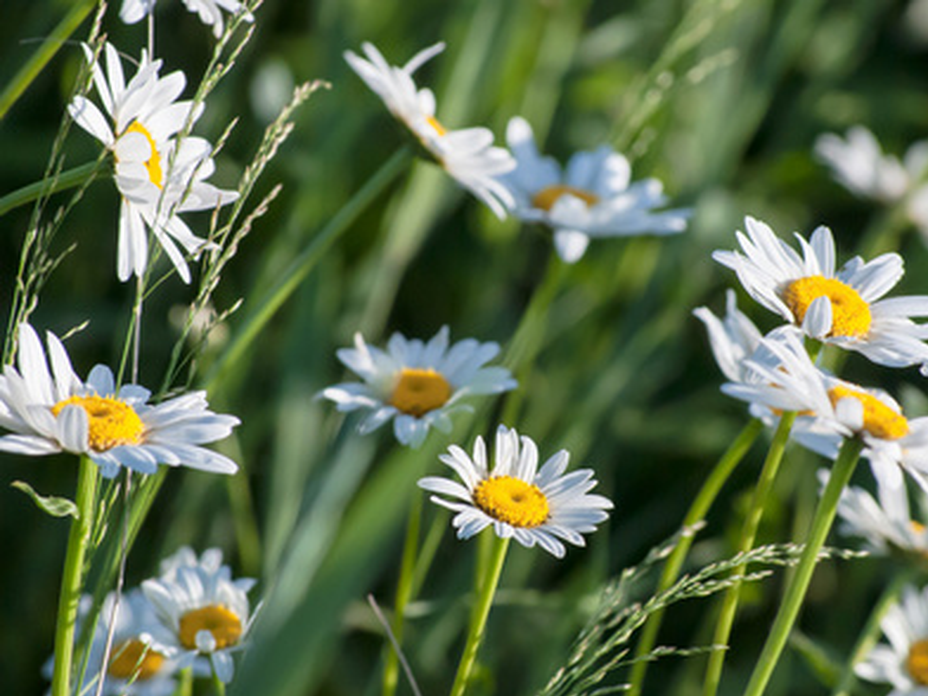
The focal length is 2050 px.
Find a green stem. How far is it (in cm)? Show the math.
Pixel: (308, 263)
Edges: (204, 384), (406, 147)
Size in the image = √((406 − 204)² + (384 − 147)²) = 311 px
Actual size ≈ 6.3 cm
Depth = focal length × actual size ÷ size in the image = 2050 × 6.3 ÷ 311 = 41.5 cm
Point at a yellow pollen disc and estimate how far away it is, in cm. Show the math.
Pixel: (841, 301)
Edges: (787, 285), (870, 323)
Size in the image = √((870 − 787)² + (323 − 285)²) = 91 px
Actual size ≈ 1.7 cm
Depth = focal length × actual size ÷ size in the image = 2050 × 1.7 ÷ 91 = 38.3 cm
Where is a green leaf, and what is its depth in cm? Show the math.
Pixel: (48, 503)
Edges: (13, 484), (76, 517)
Size in the image = √((76 − 13)² + (517 − 484)²) = 71 px
Actual size ≈ 1.2 cm
Depth = focal length × actual size ÷ size in the image = 2050 × 1.2 ÷ 71 = 34.6 cm
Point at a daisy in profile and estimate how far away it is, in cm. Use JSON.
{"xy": [865, 420], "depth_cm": 36.5}
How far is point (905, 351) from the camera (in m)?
0.372
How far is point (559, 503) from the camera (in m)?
0.385
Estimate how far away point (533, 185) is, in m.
0.535
